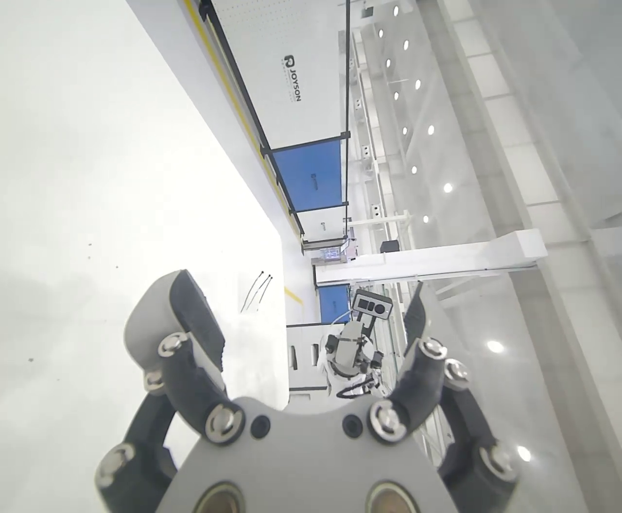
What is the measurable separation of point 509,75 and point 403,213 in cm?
276.3

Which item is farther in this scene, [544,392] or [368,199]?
[368,199]

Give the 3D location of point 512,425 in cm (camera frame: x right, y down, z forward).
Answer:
(289.0, 217.5, 299.8)

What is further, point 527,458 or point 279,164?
point 527,458

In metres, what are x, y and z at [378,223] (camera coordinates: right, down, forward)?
(1.672, -1.142, 5.229)

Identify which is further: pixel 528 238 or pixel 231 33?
pixel 528 238

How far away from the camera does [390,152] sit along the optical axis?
5.372 m

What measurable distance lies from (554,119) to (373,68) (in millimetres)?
4151

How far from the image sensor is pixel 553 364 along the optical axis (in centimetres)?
251.0

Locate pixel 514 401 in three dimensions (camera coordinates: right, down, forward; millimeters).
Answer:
(2880, 1813, 2983)

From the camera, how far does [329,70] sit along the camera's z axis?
1606 mm

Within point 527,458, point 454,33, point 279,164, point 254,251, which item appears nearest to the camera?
point 254,251

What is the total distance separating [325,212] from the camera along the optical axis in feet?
10.423

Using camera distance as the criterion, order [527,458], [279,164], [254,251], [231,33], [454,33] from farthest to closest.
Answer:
[454,33], [527,458], [279,164], [231,33], [254,251]

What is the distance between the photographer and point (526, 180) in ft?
8.487

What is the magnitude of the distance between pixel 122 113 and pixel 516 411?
181.51 inches

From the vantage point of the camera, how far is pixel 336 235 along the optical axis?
3756 millimetres

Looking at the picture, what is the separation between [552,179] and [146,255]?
12.851 ft

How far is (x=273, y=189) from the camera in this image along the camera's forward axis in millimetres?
2568

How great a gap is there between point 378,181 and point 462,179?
79.65 inches

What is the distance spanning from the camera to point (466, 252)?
3029mm

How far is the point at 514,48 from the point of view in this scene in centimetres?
248.9

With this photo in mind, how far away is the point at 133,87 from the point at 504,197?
3986mm
